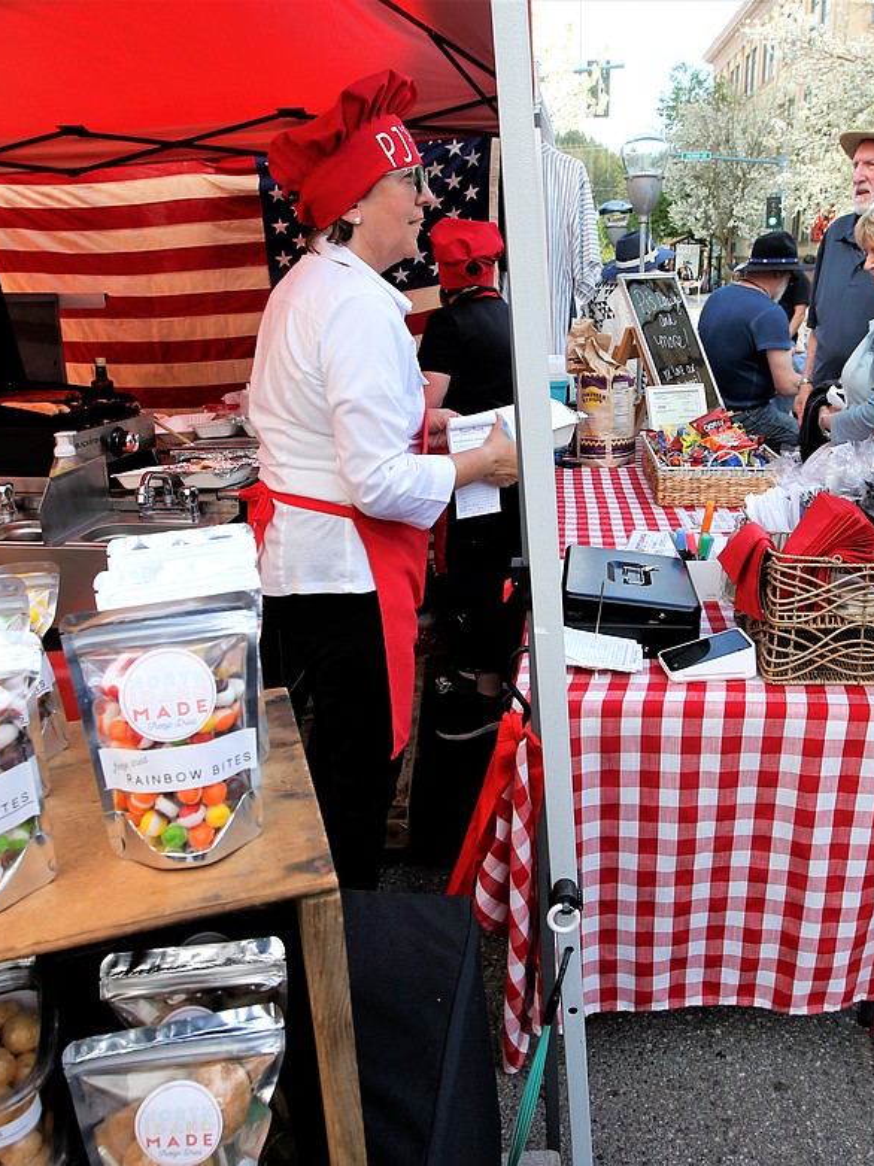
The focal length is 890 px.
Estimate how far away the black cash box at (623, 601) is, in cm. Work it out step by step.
Edges: (563, 604), (701, 604)
Actual size parallel to the image plane ≈ 30.0 cm
Size in the image = 701 - 563 = 138 px
Depth = focal length * actual size / size in the image = 890 * 30.0 / 138 = 193.5 cm
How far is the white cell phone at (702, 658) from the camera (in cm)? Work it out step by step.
Edges: (658, 657), (756, 653)
Actual size parallel to the image plane ≈ 20.2 cm
Size in the image = sqrt((756 - 658)^2 + (657 - 653)^2) = 98 px
Depth = focal length * actual size / size in the image = 890 * 20.2 / 98 = 183.4 cm
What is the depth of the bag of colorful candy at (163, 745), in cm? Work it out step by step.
Edges: (163, 601), (163, 869)
Actual size parallel to the image plane ≈ 26.2 cm
Size in the image = 869 - 601 = 268 px
Depth = focal length * actual size / size in the image = 890 * 26.2 / 268 = 87.0 cm
